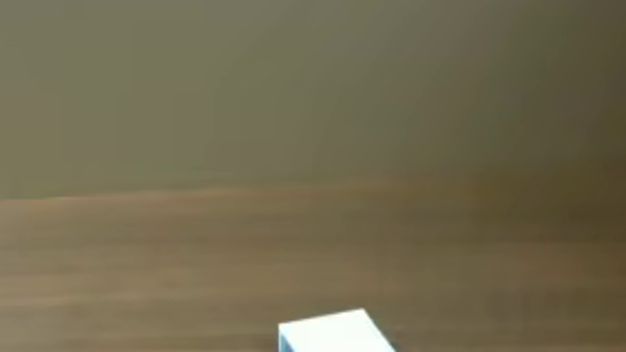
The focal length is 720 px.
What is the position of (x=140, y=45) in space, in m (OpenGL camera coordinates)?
(-0.141, 0.107, -0.576)

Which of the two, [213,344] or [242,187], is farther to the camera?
[242,187]

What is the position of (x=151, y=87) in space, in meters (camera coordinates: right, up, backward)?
(-0.136, 0.074, -0.592)

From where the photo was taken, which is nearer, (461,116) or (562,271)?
(562,271)

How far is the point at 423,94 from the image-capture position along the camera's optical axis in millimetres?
625

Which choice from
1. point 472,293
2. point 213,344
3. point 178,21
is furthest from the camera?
point 178,21

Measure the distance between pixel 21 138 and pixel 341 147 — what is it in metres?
0.278

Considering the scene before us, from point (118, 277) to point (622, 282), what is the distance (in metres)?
0.331

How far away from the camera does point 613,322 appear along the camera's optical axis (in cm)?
44.9

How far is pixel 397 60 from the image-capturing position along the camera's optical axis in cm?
61.0

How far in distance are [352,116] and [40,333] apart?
0.318 meters

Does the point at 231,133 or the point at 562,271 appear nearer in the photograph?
the point at 562,271

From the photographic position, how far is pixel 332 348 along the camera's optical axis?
38.1 centimetres

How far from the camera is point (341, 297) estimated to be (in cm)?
47.2

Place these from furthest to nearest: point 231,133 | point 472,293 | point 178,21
point 231,133
point 178,21
point 472,293

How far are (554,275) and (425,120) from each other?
0.619 feet

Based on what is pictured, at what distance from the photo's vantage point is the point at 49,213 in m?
0.588

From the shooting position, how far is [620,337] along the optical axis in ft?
1.429

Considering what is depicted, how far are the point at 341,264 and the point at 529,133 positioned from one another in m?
0.238

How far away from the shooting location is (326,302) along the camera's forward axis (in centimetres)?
46.7

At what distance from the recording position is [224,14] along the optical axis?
57.5 centimetres

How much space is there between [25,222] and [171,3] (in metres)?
0.218

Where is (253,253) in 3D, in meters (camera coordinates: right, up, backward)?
(-0.045, -0.057, -0.526)
